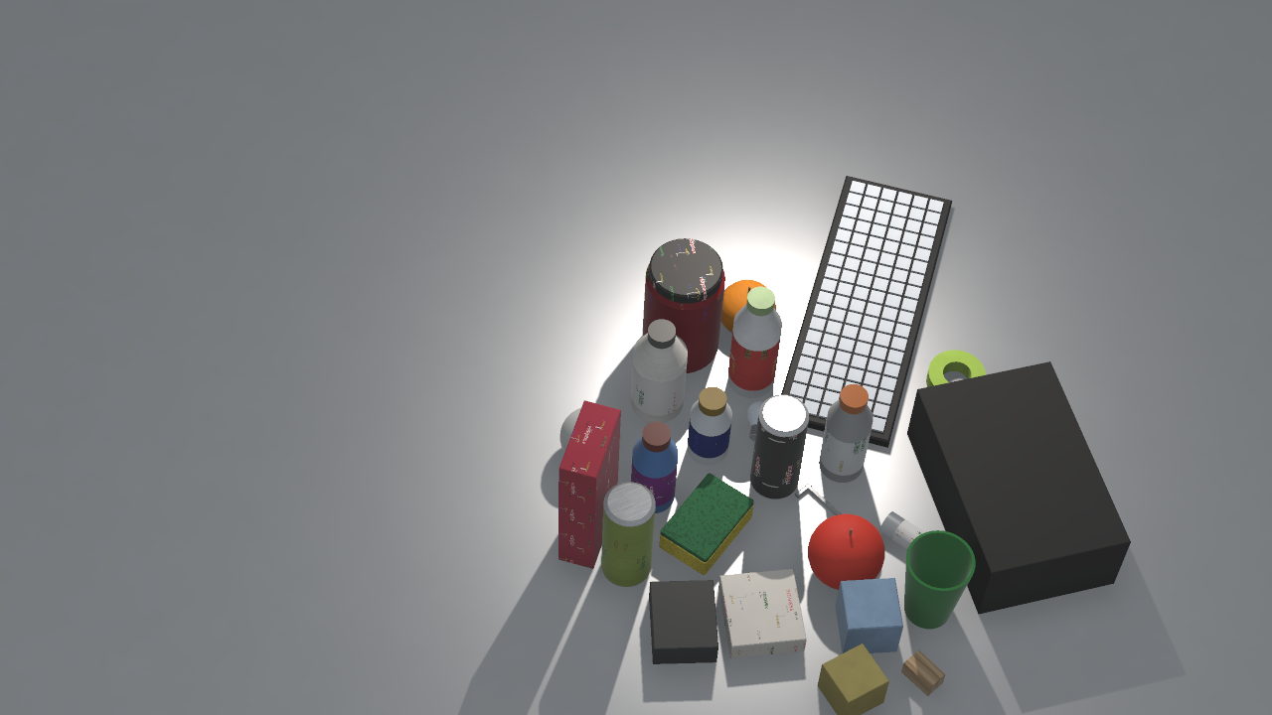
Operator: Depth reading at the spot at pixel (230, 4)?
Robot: 2.90 metres
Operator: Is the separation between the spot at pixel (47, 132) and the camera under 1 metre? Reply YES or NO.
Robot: NO
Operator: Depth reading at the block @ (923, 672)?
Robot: 2.37 metres
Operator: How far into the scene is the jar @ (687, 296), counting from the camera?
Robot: 2.48 metres
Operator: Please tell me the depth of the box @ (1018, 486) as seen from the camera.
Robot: 2.42 metres
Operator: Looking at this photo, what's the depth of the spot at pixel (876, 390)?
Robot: 2.58 metres
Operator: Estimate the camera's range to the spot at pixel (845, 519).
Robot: 2.41 metres
